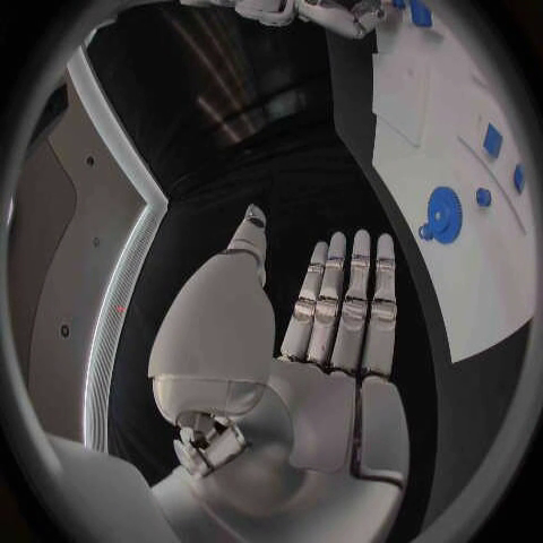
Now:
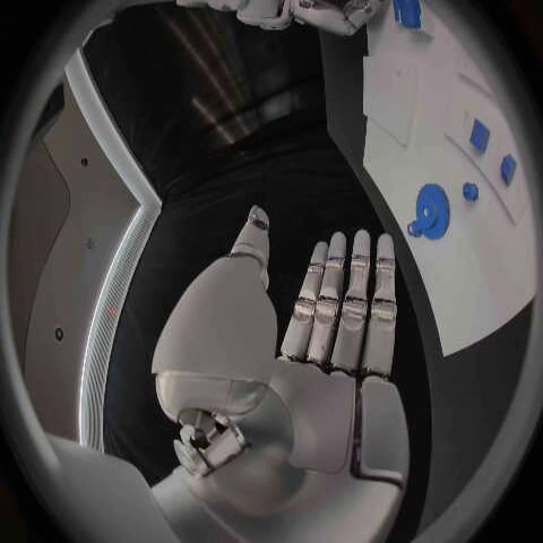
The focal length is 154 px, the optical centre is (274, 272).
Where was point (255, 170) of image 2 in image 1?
[261, 169]
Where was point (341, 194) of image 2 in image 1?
[348, 193]
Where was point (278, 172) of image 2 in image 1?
[285, 171]
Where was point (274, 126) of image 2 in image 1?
[280, 124]
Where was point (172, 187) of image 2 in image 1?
[178, 185]
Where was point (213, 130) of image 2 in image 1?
[219, 129]
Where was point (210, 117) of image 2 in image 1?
[216, 115]
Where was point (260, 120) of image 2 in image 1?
[266, 119]
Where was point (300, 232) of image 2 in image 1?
[307, 232]
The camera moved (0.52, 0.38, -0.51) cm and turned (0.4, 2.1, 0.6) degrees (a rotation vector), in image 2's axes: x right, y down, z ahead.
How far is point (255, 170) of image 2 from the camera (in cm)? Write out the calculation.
In image 1: (261, 169)
Lens distortion: too large to triangulate
Depth ≈ 121.8 cm
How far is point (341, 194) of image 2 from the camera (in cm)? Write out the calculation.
In image 1: (348, 193)
Lens distortion: too large to triangulate
Depth ≈ 89.5 cm
